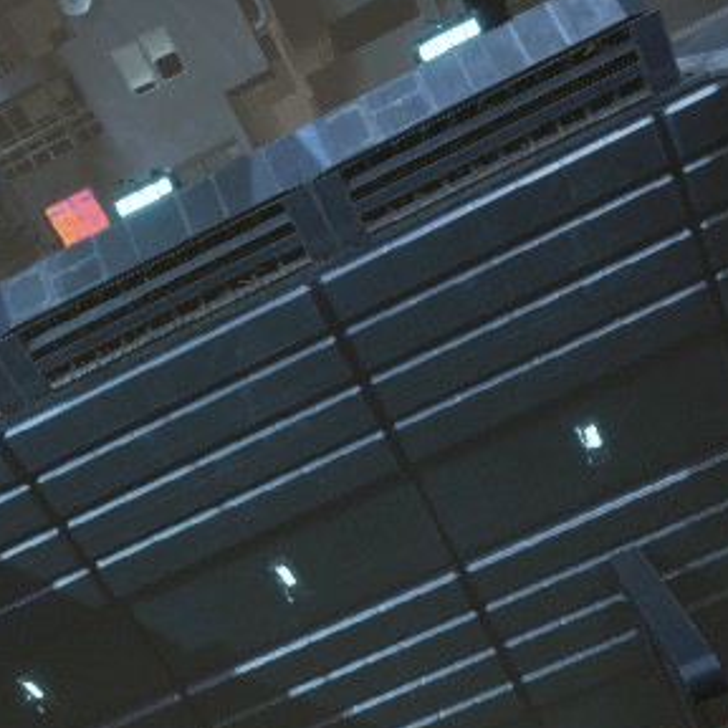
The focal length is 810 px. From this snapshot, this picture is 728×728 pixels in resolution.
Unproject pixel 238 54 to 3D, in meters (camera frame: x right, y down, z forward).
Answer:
(-3.50, -8.68, 24.32)

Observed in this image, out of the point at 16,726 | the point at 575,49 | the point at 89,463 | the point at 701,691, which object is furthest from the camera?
the point at 16,726

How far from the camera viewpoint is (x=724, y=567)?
14887mm

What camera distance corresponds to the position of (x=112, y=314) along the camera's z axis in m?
14.0

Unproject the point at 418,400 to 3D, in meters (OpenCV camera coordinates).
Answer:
(0.96, 0.70, 13.87)

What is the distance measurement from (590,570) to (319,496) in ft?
17.4

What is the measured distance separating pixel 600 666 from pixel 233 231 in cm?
1078

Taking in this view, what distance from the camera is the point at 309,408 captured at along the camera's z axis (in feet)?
45.8

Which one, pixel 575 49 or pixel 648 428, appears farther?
pixel 648 428

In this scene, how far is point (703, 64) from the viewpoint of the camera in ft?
46.6

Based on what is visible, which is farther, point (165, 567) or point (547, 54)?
point (165, 567)

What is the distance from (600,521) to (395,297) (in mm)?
5664

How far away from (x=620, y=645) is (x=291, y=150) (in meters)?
11.1

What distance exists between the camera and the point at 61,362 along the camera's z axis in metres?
14.0

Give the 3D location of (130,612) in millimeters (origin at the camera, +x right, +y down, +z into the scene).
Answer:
(-4435, 4822, 15237)

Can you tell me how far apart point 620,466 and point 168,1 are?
59.7 ft

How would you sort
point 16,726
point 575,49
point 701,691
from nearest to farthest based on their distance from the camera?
point 701,691 → point 575,49 → point 16,726

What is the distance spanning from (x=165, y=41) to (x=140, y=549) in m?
15.9

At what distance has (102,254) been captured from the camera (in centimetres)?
1394

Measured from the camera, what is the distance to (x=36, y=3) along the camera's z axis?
1108 inches

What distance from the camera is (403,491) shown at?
14.5m

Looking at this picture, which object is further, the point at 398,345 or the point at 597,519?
the point at 597,519

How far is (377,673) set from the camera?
50.3 feet
